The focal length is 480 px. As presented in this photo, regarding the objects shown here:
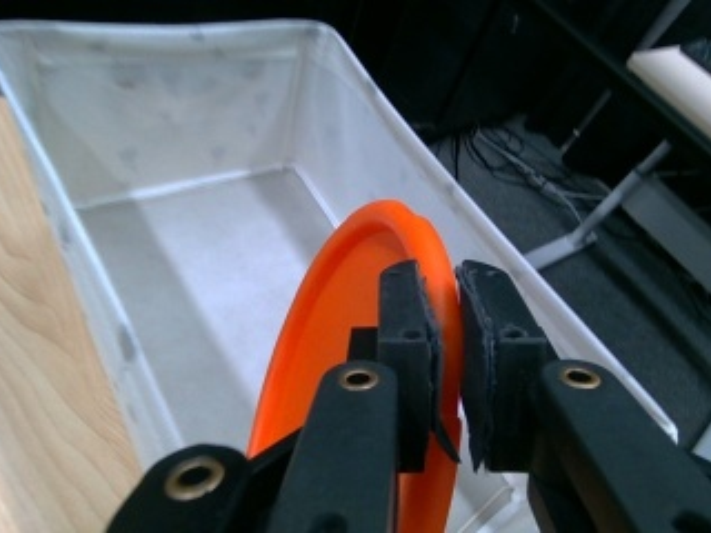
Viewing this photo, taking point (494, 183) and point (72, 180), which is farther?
point (494, 183)

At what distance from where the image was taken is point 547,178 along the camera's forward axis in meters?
2.01

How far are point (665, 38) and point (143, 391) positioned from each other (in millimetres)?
1790

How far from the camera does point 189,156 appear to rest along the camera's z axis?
1.718ft

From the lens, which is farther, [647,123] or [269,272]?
[647,123]

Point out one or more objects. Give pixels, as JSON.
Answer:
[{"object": "plate", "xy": [321, 323]}]

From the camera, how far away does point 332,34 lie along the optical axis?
1.538ft

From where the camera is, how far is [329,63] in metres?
0.49

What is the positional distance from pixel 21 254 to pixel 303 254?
256 mm

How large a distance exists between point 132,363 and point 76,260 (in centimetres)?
10.4

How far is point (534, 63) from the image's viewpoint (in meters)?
1.80

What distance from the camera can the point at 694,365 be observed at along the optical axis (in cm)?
159.8

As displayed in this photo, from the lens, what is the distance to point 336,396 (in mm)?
70

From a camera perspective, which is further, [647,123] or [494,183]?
[494,183]

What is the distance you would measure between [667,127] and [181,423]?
3.174 feet

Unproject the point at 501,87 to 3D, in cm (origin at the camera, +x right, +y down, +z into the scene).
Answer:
(56.4, -69.3, 182.0)

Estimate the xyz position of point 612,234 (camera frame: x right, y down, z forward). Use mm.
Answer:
(1063, -134, 1905)

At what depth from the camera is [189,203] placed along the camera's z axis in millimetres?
543
